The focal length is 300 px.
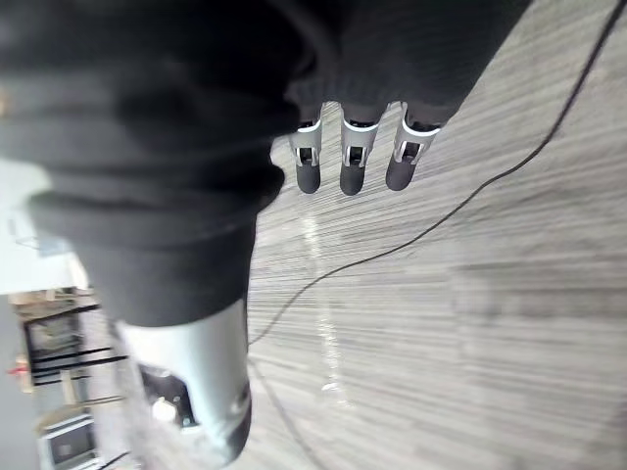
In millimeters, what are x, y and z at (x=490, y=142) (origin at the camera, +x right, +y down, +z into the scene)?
(342, -191, 546)

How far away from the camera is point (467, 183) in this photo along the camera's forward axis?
22.56 inches

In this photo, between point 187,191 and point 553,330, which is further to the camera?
point 553,330

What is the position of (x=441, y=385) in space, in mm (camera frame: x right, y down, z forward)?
(303, 308, 659)

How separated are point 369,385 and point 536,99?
28.34 inches

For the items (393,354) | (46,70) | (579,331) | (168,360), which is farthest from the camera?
(393,354)

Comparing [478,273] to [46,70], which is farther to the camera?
[478,273]

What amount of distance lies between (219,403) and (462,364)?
2.227ft

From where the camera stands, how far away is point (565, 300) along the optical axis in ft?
1.634

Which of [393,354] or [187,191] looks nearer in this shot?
[187,191]

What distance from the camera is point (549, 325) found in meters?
0.517

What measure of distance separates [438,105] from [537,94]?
0.585m

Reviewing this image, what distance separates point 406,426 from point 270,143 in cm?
85.3

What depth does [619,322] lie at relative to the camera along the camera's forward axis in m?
0.455

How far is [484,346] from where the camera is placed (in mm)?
590

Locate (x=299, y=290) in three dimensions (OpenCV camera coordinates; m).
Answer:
(-0.016, 0.139, 0.938)

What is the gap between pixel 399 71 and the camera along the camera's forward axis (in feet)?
0.230

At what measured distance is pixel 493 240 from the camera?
1.829ft

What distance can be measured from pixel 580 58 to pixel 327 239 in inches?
23.44

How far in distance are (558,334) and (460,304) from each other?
158mm

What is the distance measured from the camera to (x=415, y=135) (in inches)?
4.73

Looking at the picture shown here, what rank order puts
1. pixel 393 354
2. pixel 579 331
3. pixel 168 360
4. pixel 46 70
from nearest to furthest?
pixel 46 70 < pixel 168 360 < pixel 579 331 < pixel 393 354

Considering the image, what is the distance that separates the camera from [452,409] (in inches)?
25.54
